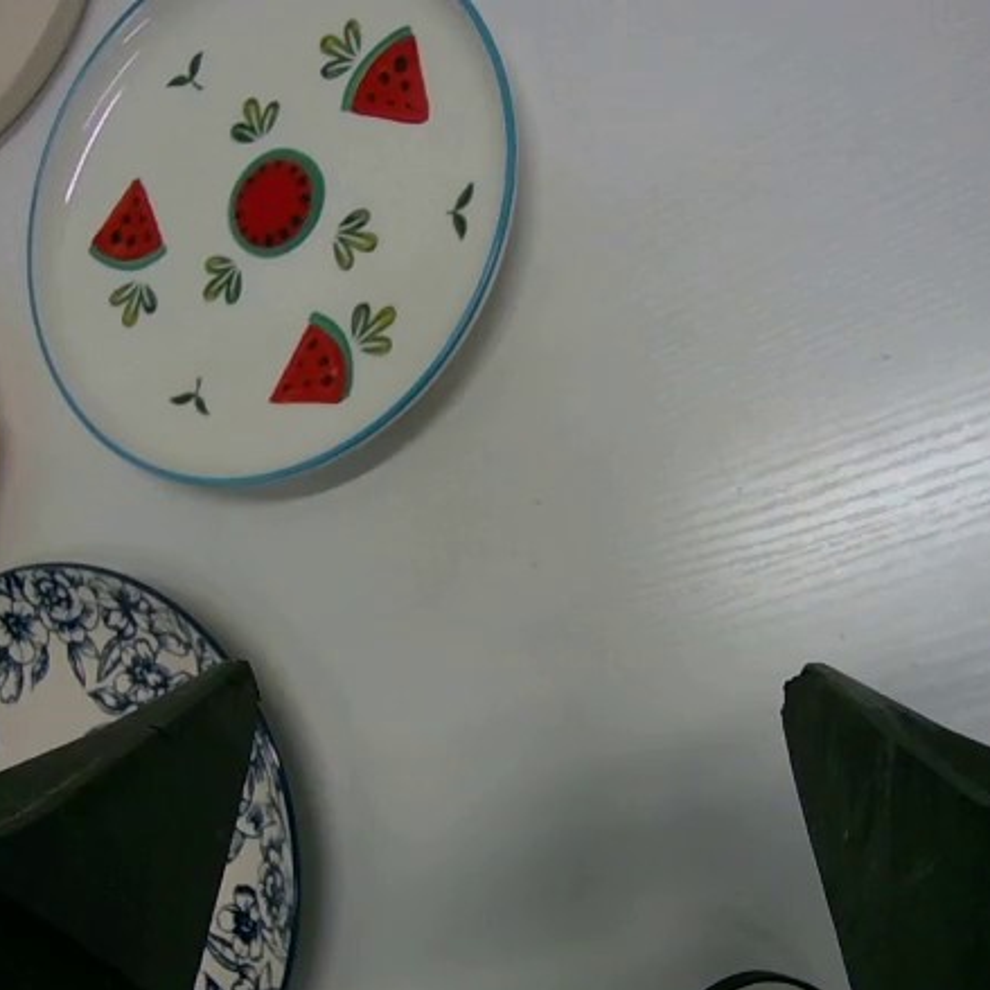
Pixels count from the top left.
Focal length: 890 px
Q1. Keeping the floral plate at (46, 652) where it is, which way must the watermelon-patterned plate at (276, 190) be moved to reach it, right or left?
A1. Left.

Q2. Relative to the photo, should the watermelon-patterned plate at (276, 190) be pushed down or up so it arrives at the floral plate at (46, 652)?
A2. Down.

